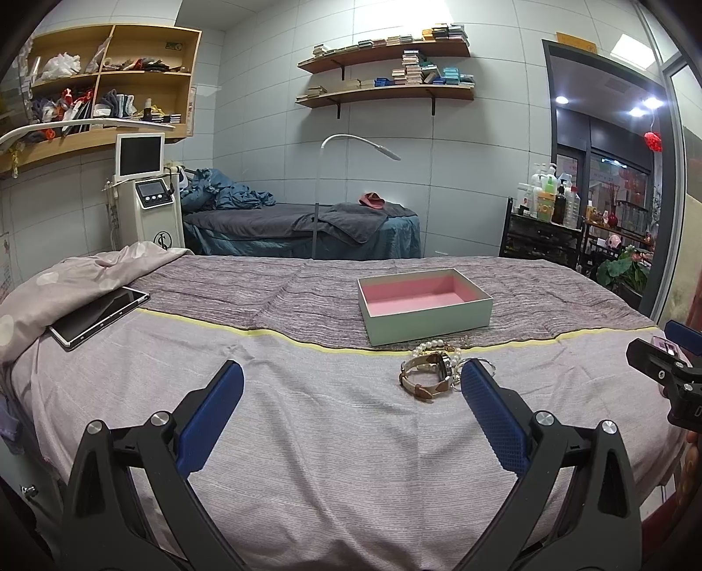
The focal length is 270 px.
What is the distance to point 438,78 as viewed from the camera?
1.130 m

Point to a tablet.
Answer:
(99,311)

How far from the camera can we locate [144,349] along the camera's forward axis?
12.04 inches

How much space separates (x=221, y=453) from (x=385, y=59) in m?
2.011

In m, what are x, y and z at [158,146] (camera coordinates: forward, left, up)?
(1.185, 1.182, 0.843)

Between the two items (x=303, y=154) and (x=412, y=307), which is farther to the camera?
(x=303, y=154)

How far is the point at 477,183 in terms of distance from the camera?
1.376 m

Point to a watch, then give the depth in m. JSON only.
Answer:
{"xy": [428, 374], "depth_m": 0.311}

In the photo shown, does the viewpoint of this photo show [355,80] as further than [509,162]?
Yes

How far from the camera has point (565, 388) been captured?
0.228 m

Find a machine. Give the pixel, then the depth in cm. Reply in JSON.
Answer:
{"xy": [146, 197], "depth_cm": 109.1}

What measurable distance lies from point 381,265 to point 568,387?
526 millimetres

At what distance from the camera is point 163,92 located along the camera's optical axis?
3.798 feet

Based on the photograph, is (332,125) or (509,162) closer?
(509,162)

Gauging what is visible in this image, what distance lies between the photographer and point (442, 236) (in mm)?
1594

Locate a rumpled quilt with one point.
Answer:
(79, 276)

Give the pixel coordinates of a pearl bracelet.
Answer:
(432,345)

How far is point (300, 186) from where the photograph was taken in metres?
2.011

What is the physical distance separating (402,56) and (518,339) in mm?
1625

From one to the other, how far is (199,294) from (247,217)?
1.137 meters

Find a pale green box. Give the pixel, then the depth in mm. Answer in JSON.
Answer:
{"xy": [423, 316], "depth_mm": 371}

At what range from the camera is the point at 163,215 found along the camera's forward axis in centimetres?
121.4

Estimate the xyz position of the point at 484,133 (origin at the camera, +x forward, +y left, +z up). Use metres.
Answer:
(1.243, -0.775, 0.868)
